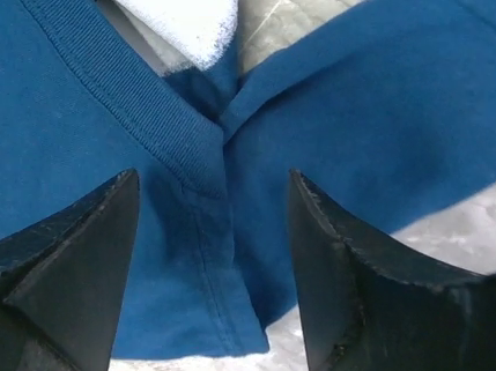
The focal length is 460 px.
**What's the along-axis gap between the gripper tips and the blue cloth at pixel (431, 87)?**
1.3 inches.

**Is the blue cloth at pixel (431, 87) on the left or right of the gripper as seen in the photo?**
Right!

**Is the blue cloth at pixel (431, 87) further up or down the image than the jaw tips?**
Up.

